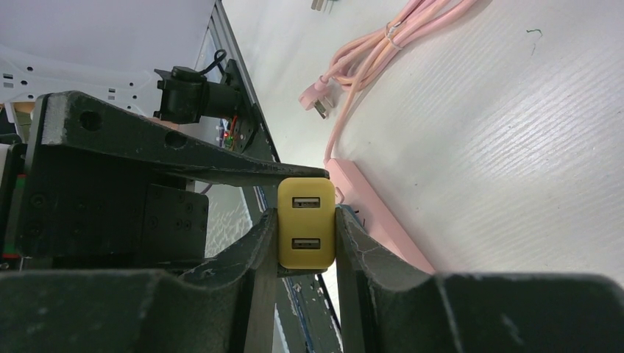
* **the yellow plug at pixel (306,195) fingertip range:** 1.4 cm
